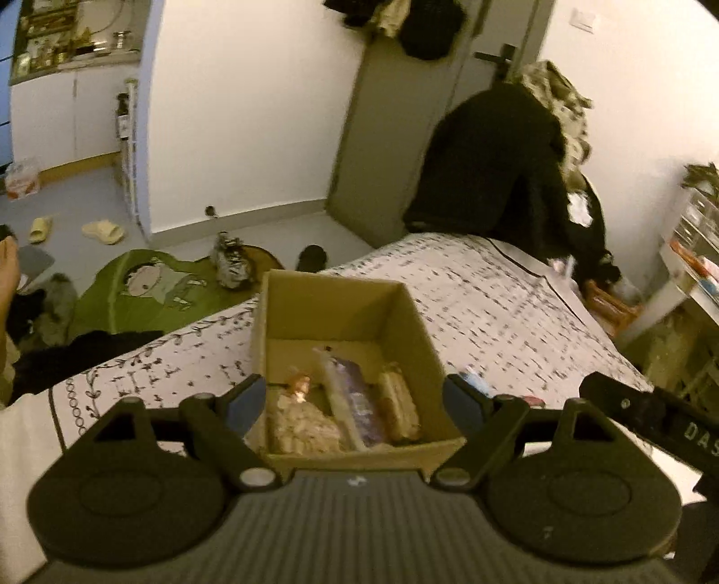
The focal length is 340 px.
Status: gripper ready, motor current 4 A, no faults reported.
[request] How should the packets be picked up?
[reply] Gently, without crushing them.
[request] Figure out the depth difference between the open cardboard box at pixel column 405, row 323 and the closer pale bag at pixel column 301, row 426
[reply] Depth difference is 8.5 cm.
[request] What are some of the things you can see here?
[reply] I can see an open cardboard box with packets in it, a patterned cloth, a green mat, slippers, a door and some hanging clothes.
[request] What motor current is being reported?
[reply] The reported motor current is 4 A.
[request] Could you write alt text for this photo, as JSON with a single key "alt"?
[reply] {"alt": "A black gripper in front of an open cardboard box holding a few packets, on a patterned cloth in a lived-in room."}
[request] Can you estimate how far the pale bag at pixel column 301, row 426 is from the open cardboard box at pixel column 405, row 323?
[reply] 15.3 cm
